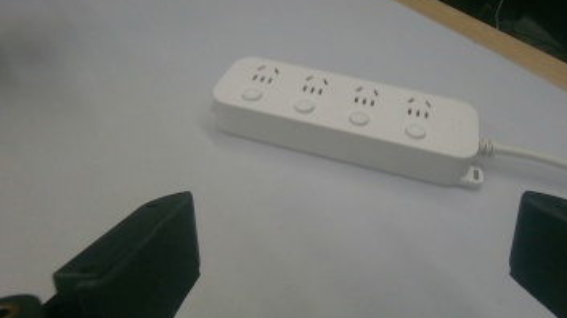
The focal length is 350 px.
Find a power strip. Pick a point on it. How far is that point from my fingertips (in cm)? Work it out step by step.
Where the fingertips would meet: pixel (341, 203), depth: about 11.2 cm
Power strip: pixel (389, 129), depth: about 25.2 cm
Ahead = object depth - fingertip depth = 25.2 - 11.2 = 14.0 cm
Right of the fingertips: about 4.5 cm
Down from the fingertips: about -4.5 cm
Distance = sqrt(ahead^2 + right^2 + down^2) = sqrt(14.0^2 + 4.5^2 + (-4.5)^2) = 15.4 cm
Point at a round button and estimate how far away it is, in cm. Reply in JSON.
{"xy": [415, 130], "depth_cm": 25.0}
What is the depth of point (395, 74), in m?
0.355
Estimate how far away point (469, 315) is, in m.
0.201
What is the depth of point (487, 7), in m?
1.737
